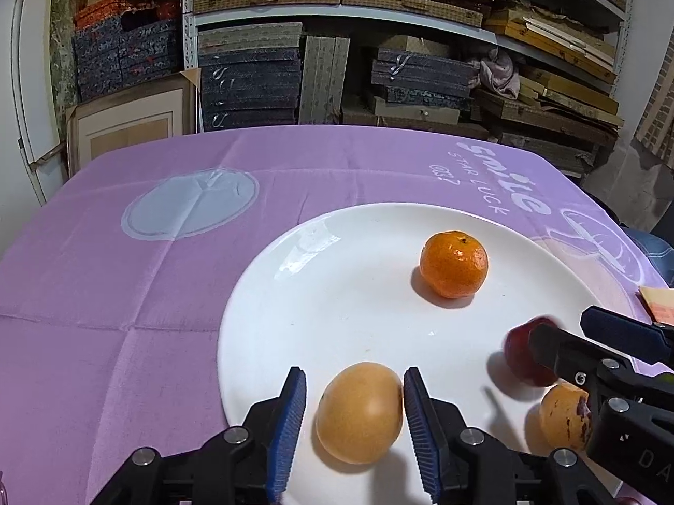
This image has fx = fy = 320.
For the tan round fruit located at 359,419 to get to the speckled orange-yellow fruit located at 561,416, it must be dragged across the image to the right.
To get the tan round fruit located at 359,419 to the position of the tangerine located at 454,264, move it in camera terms 6.2cm to the right, 6.7cm up and 8.2cm forward.
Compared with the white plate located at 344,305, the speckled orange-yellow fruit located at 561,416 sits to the right in the photo.
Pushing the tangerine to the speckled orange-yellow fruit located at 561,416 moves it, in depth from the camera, closer
